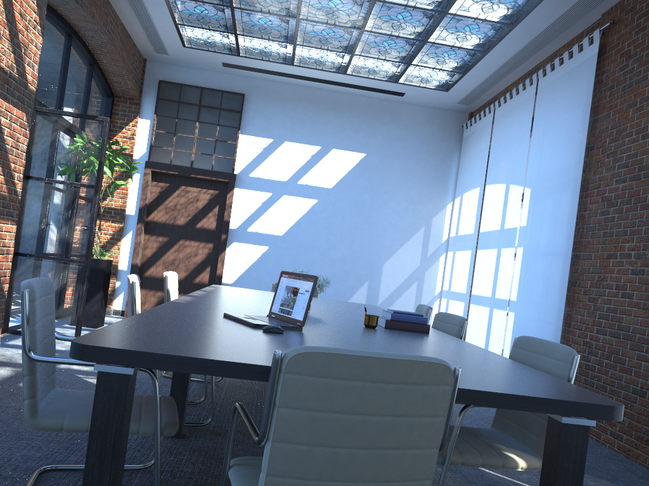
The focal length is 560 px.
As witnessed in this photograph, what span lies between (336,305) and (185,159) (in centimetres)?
464

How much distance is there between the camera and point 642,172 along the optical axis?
15.1 feet

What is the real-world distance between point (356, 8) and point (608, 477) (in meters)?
5.11

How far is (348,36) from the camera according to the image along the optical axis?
271 inches

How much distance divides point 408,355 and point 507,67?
21.5ft

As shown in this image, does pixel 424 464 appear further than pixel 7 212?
No

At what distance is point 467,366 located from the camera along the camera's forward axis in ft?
7.61

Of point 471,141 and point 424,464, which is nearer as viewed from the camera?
point 424,464

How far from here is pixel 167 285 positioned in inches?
194

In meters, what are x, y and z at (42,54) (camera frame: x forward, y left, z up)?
(6.17, 3.10, 2.33)

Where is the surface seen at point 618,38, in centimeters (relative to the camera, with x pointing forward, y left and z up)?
(519, -272, 210)

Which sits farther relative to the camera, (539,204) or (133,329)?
(539,204)

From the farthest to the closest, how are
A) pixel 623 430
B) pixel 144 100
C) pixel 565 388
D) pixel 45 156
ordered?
pixel 144 100 → pixel 45 156 → pixel 623 430 → pixel 565 388

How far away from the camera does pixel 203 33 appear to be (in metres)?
7.41

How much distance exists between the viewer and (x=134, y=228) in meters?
8.71

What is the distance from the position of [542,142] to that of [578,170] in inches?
37.4

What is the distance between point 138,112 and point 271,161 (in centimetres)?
216

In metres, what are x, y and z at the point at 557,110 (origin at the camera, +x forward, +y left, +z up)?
(6.03, -2.50, 1.67)

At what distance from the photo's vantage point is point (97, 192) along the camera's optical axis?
20.0 ft

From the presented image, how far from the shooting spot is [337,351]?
1.48 meters

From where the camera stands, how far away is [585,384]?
16.3 feet

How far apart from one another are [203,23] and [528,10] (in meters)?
3.89

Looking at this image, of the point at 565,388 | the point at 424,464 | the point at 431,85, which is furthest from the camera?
the point at 431,85
